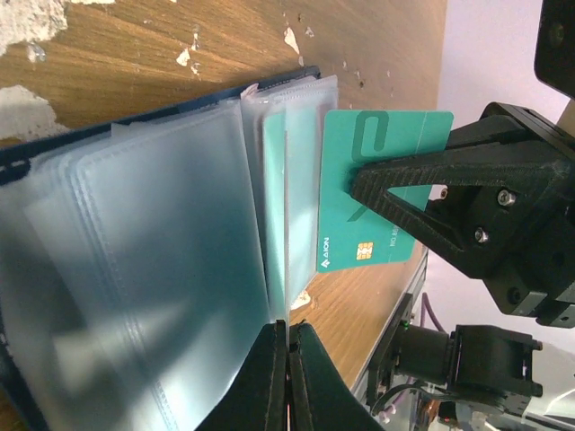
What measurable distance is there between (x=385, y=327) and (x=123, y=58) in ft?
1.35

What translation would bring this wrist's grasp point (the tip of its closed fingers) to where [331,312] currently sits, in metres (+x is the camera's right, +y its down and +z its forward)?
(0.030, 0.030, 0.146)

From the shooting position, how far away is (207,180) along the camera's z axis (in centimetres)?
9.8

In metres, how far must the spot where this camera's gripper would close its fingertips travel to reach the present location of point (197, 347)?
0.03

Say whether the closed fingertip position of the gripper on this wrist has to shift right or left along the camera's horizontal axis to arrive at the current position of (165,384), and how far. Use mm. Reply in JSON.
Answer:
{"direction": "left", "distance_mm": 33}

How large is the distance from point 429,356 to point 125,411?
0.40m

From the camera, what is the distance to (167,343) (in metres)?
0.09

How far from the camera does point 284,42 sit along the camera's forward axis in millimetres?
145

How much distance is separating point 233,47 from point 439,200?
5.06 inches

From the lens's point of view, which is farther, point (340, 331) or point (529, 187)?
point (340, 331)

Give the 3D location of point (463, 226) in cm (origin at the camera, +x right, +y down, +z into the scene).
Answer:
(8.5, 0.4, 16.9)

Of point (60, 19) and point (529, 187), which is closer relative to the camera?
point (60, 19)

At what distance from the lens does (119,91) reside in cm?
8.4

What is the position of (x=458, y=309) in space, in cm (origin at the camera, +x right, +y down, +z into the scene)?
(34.7, 18.2, 70.5)

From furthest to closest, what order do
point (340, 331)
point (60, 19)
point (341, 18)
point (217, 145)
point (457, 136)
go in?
point (340, 331) → point (341, 18) → point (457, 136) → point (217, 145) → point (60, 19)

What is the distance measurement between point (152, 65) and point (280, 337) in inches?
3.00

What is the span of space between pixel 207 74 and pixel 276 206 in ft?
0.16

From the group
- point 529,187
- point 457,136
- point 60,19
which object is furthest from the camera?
point 457,136

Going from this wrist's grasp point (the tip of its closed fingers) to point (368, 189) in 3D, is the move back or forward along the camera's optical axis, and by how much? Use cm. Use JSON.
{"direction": "forward", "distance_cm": 6.2}

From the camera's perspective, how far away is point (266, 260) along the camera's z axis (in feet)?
0.42

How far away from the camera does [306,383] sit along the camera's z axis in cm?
6.2

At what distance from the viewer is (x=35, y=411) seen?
0.07m

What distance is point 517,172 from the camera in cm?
13.7

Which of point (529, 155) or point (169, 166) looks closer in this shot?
point (169, 166)

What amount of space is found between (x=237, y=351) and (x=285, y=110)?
0.08m

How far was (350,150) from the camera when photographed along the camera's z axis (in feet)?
0.50

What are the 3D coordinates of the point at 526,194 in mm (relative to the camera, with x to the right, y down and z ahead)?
(97, -10, 140)
